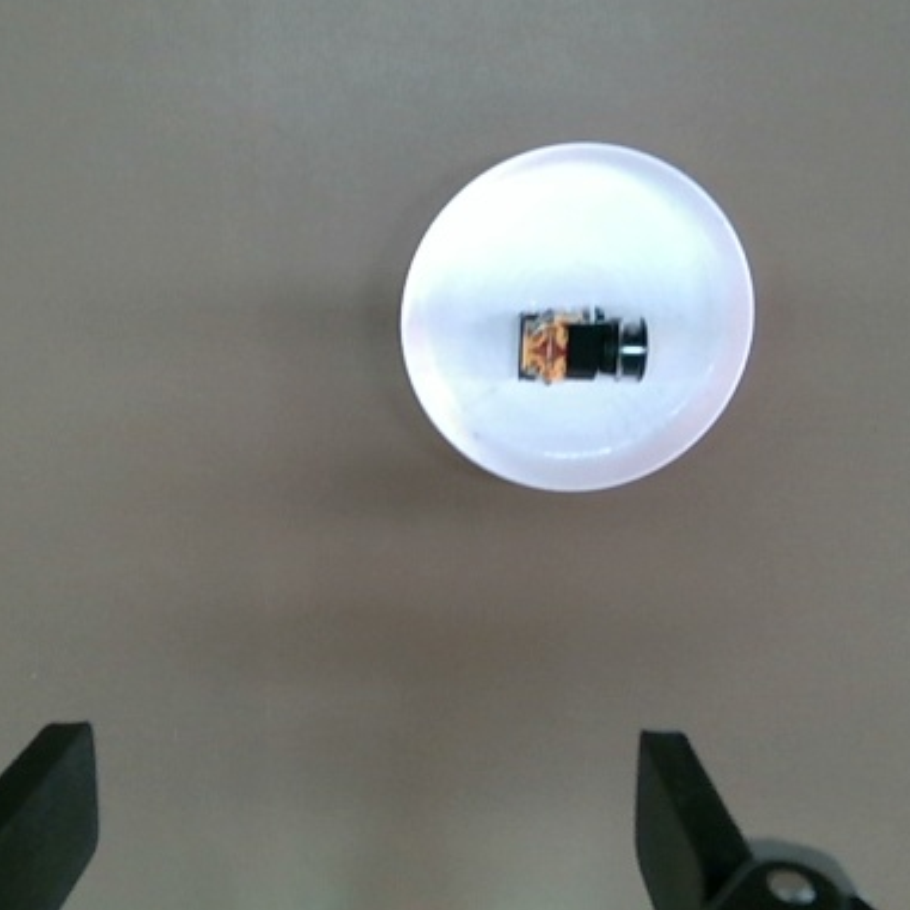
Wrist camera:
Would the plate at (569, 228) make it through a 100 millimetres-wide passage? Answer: nope
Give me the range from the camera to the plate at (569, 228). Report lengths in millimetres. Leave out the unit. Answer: 483
